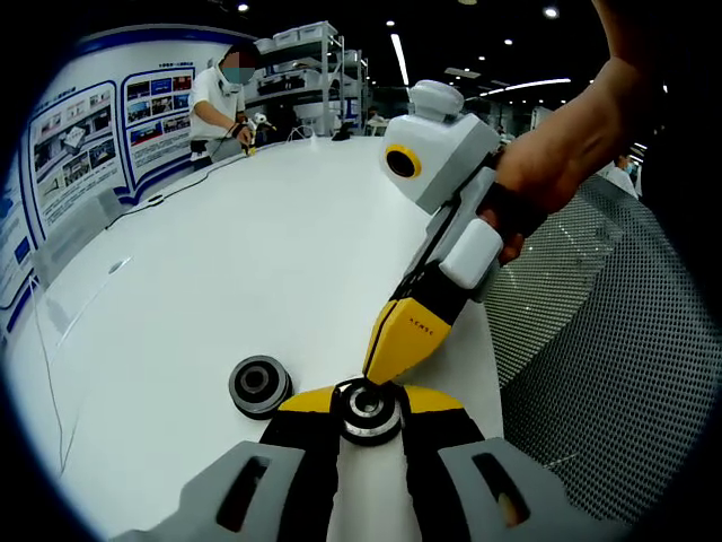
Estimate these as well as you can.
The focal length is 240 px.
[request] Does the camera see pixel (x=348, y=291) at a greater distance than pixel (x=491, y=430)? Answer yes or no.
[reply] yes
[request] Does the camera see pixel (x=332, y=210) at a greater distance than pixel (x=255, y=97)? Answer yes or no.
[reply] no
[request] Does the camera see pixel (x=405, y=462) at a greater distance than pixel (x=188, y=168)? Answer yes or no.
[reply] no
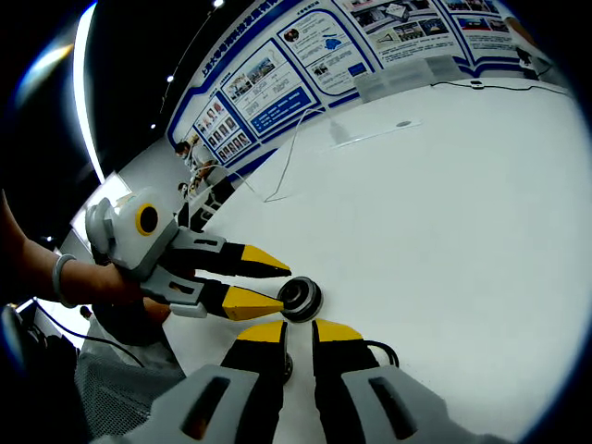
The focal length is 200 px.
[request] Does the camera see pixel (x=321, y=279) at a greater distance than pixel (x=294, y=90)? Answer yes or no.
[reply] no
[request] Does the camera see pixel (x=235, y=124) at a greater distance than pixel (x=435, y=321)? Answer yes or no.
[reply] yes
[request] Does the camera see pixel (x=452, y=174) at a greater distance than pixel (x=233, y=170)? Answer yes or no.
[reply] no
